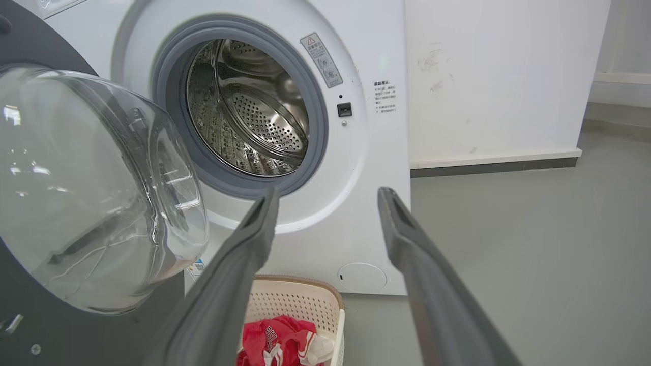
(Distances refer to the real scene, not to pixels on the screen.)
I want to know how far pixel x=270, y=110 is from pixel x=515, y=222. Reply in plain English. Close to 84.8 centimeters.
Quick one: depth of pixel x=584, y=283? Reply in plain English. 55.8 centimeters.
Guess how far pixel x=306, y=60 is from the lens. Reply in plain English. Its depth is about 38.9 centimeters.
By how much does the camera's distance to pixel x=515, y=222 exceed its distance to pixel x=551, y=270? Reply in plain English. It's 15.7 centimeters farther away.
What's the distance to pixel x=285, y=112 from the camera position? Reply in plain English. Roughly 83.1 centimeters from the viewpoint.
